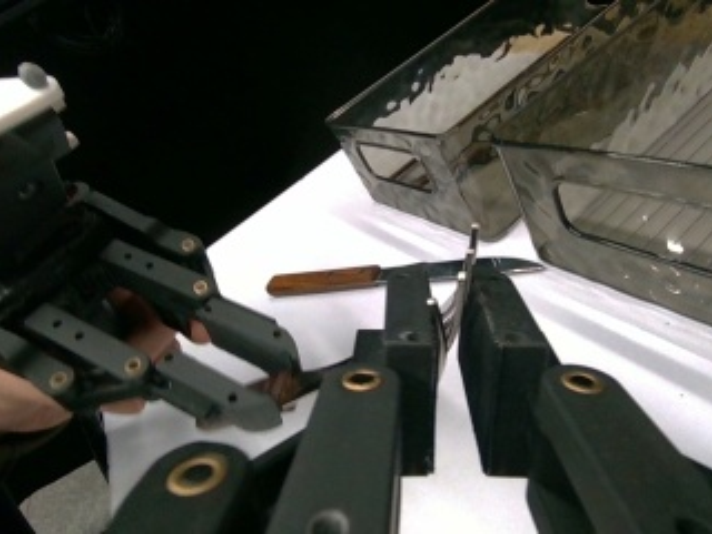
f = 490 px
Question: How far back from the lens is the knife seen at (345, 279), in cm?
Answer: 32.1 cm.

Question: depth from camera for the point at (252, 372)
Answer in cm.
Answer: 31.2 cm.

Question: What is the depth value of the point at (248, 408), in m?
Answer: 0.153 m.

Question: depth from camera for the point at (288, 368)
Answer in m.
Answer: 0.165 m.

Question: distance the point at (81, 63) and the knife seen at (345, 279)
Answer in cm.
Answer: 83.2 cm.

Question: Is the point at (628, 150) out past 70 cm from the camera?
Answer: No.

